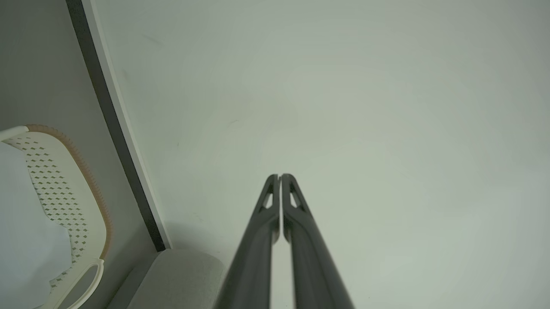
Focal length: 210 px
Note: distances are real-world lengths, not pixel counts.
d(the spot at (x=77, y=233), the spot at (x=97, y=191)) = 12 cm
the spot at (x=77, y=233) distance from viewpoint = 42 cm
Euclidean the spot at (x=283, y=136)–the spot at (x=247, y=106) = 13 cm
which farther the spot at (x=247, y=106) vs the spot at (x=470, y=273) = The spot at (x=470, y=273)
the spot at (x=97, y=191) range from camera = 40 cm
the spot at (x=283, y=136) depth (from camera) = 62 cm
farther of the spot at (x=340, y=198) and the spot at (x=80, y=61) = The spot at (x=340, y=198)
